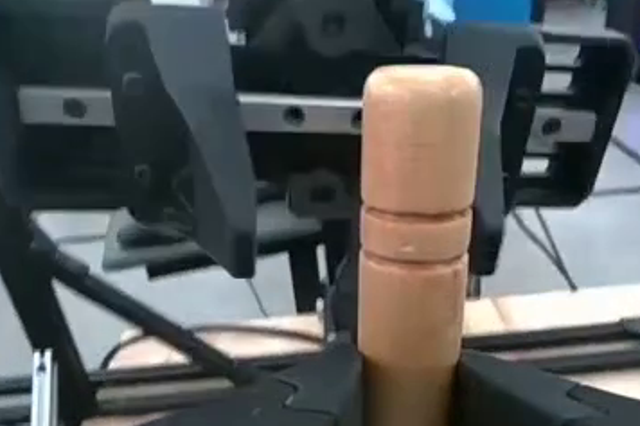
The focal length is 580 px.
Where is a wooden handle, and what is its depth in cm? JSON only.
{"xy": [419, 97], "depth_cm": 7.9}
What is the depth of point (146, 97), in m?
0.146
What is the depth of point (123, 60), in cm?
14.1
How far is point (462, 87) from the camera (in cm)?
8.1
